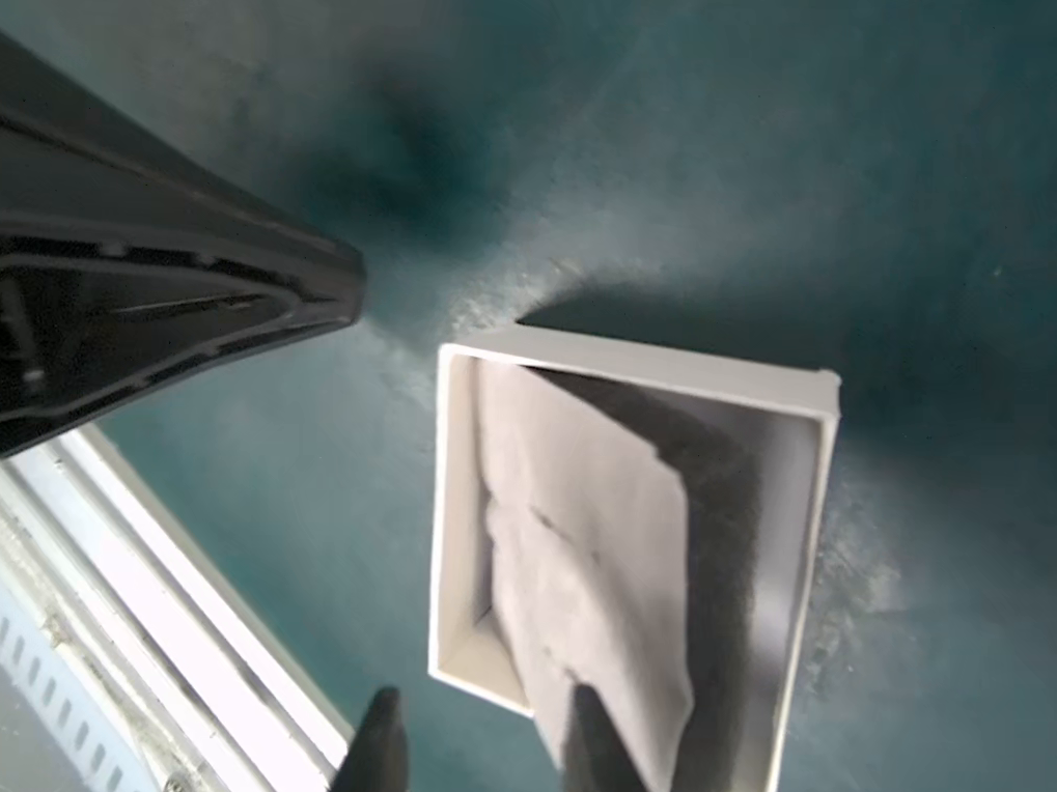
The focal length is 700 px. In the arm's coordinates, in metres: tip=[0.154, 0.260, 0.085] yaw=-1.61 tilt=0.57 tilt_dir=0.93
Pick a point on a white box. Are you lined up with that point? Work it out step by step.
White box: at (474, 626)
Where the gripper would land: (555, 621)
Gap right in the image ≈ -0.031 m
Gap up in the image ≈ -0.023 m
Image right, in the arm's axes = (cos(yaw), sin(yaw)) = (cos(-1.61), sin(-1.61)) = (-0.039, -0.999)
Image up, in the arm's axes = (-sin(yaw), cos(yaw)) = (0.999, -0.039)
Move = gap right · image right + gap up · image up = -0.031 · (-0.039, -0.999) + (-0.023) · (0.999, -0.039) = (-0.022, 0.032) m
Goal = tip + move = (0.154, 0.260) + (-0.022, 0.032) = (0.132, 0.292) m
Length of the move = √((-0.022)² + 0.032²) = 0.039 m
Lined up (within 0.02 m)? 0.039 ≥ 0.02, so no
